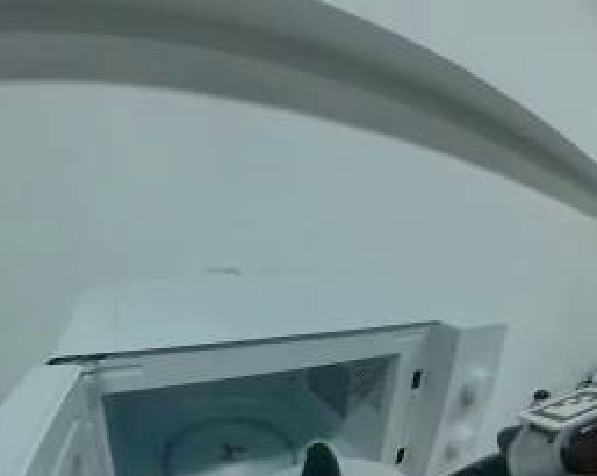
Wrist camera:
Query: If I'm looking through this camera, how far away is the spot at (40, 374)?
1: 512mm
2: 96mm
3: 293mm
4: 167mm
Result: 4
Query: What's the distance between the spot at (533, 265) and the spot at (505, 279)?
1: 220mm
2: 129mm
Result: 1
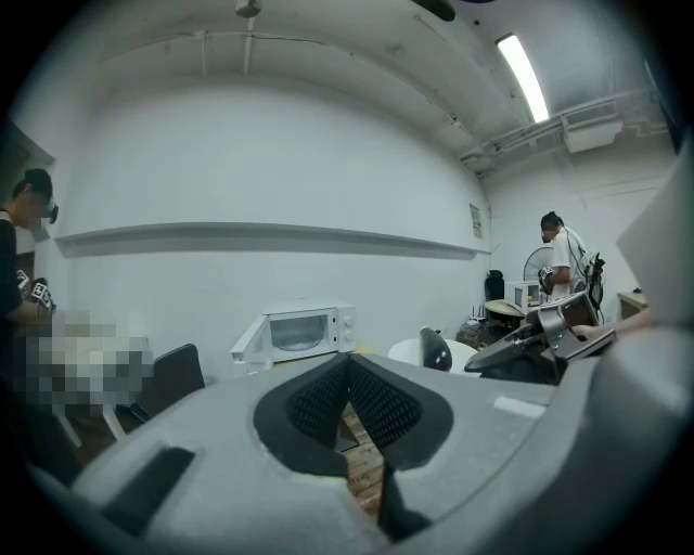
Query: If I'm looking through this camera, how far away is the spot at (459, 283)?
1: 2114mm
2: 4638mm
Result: 1
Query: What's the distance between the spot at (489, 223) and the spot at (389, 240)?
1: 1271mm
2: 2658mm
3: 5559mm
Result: 2
